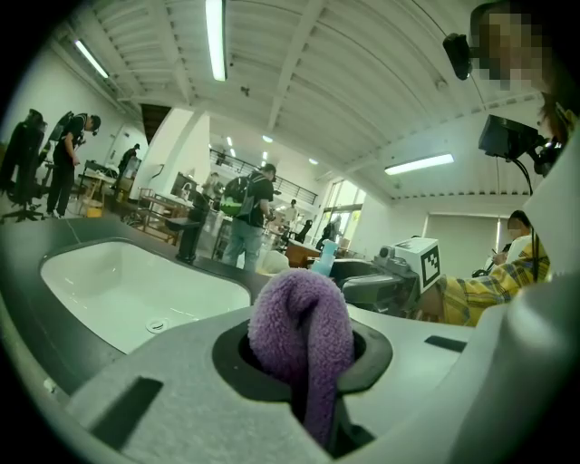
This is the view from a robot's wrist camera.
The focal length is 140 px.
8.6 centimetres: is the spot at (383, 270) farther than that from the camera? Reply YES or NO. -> YES
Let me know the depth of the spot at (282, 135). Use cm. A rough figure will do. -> Close to 251 centimetres.
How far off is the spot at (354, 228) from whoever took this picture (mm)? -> Roughly 4579 millimetres.
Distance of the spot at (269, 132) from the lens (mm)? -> I'd say 2416 millimetres.
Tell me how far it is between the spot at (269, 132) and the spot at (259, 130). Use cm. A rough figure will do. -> Best guess: 21 centimetres.
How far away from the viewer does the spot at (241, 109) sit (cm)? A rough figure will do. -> Somewhere near 214 centimetres.
